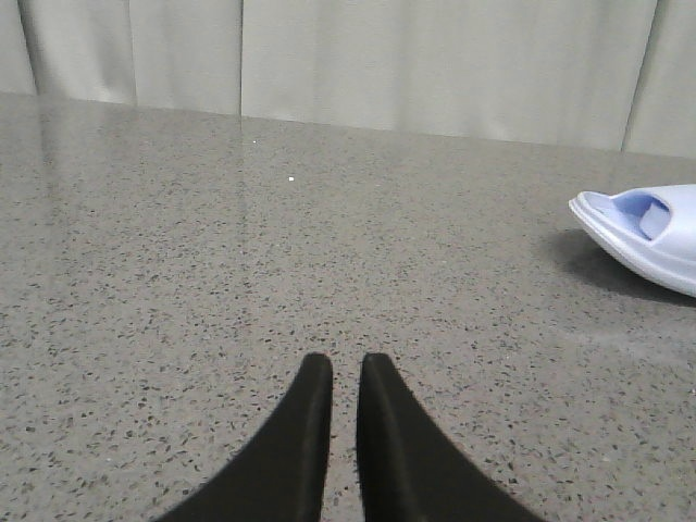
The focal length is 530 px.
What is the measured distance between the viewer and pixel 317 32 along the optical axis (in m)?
0.574

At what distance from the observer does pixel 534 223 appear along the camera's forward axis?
403 millimetres

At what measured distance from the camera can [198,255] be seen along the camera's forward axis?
32.0 centimetres

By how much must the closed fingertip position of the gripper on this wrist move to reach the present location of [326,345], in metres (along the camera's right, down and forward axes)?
(-0.010, 0.017, 0.135)

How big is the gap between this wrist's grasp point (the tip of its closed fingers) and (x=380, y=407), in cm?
2.8

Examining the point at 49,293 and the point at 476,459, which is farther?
the point at 49,293

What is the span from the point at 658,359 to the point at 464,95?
41.2 cm

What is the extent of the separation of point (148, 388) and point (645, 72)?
1.951 ft

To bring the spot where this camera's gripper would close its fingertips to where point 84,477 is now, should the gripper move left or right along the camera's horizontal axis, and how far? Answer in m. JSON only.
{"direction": "left", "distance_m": 0.087}

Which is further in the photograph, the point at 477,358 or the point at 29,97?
the point at 29,97

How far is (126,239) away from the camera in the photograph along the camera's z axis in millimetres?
329

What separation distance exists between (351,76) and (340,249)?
1.043 feet

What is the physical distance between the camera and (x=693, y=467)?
20.5 centimetres

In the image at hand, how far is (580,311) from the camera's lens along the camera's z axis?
29.7 centimetres

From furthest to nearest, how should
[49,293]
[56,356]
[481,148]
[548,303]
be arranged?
1. [481,148]
2. [548,303]
3. [49,293]
4. [56,356]

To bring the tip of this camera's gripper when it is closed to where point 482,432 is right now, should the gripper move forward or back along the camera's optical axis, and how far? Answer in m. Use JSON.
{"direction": "forward", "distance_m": 0.096}

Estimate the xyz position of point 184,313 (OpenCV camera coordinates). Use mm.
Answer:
(-81, 37, 265)

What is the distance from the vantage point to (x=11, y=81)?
0.629 metres

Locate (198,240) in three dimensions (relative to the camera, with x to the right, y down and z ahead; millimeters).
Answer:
(-94, 1, 335)

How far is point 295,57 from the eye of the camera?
588 mm

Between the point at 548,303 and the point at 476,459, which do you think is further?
the point at 548,303

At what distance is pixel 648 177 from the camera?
1.745ft

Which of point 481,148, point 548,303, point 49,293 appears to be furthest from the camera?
point 481,148

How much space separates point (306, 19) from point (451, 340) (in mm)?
426

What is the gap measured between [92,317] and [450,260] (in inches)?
8.07

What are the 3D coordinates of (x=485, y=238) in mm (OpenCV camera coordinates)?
(95, -1, 373)

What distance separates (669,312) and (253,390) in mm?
235
